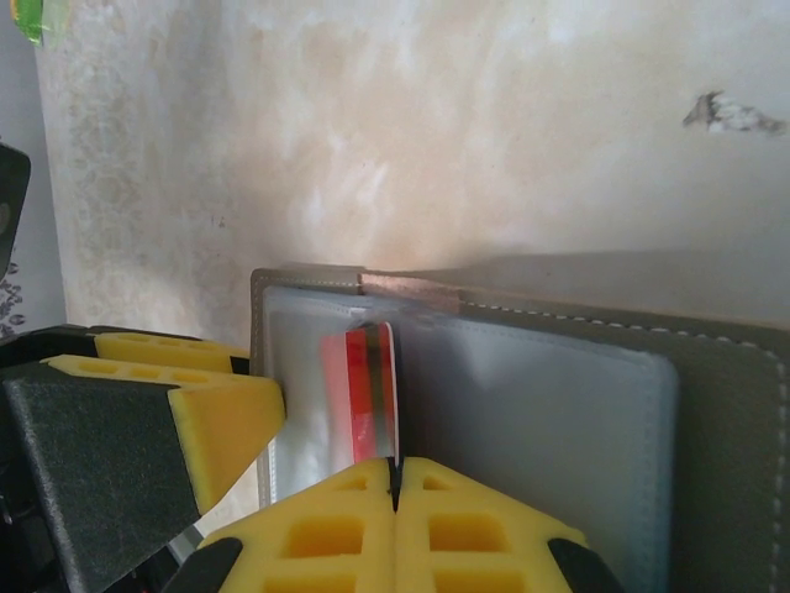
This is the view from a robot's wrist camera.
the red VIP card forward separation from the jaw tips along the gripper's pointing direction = 2.8cm
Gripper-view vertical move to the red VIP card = Up
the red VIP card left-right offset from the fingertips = 0.9cm left
